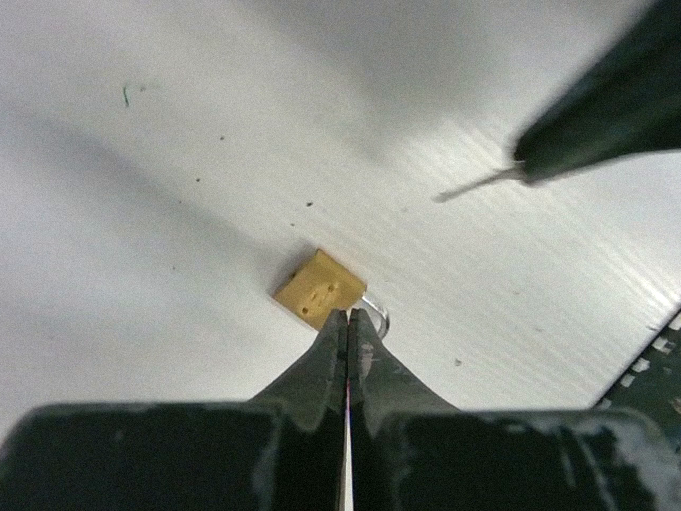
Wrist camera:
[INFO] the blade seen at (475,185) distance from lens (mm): 227
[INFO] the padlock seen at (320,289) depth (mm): 220
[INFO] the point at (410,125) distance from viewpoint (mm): 215
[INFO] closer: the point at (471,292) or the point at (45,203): point at (45,203)
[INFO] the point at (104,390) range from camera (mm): 236
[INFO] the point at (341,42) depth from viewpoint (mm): 201
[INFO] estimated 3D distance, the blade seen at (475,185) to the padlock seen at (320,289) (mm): 92
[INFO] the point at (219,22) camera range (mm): 194
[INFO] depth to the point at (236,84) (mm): 201
